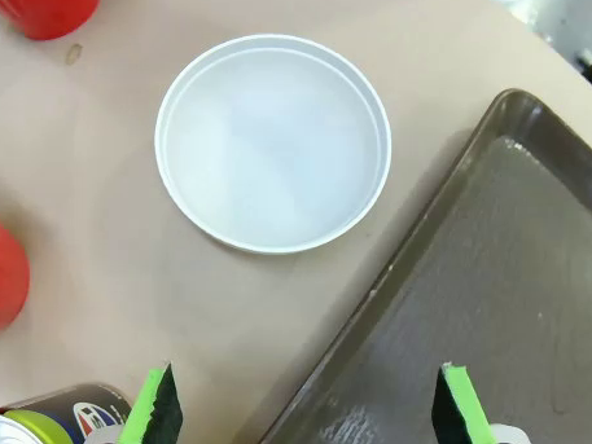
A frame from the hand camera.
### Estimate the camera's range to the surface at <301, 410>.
230 mm

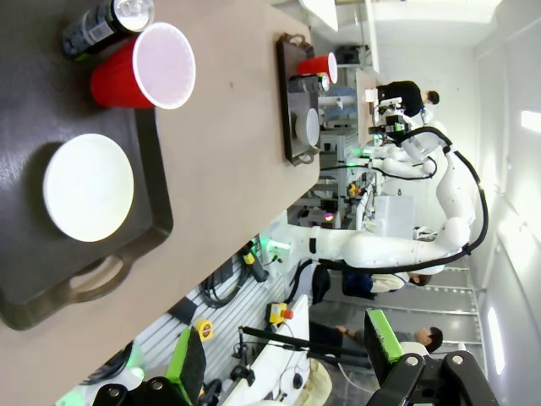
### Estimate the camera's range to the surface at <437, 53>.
4477 mm

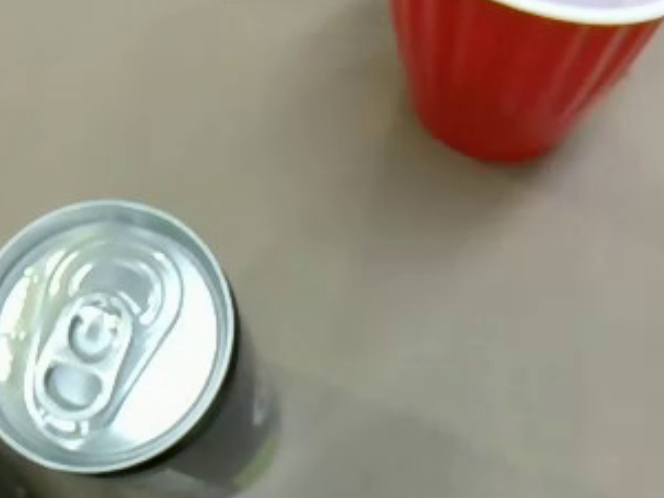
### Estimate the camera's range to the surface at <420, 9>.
206 mm

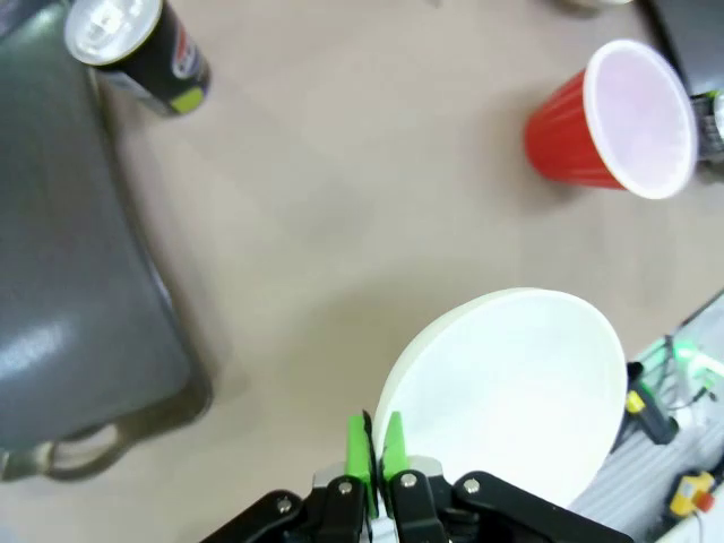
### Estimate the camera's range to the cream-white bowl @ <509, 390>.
168 mm

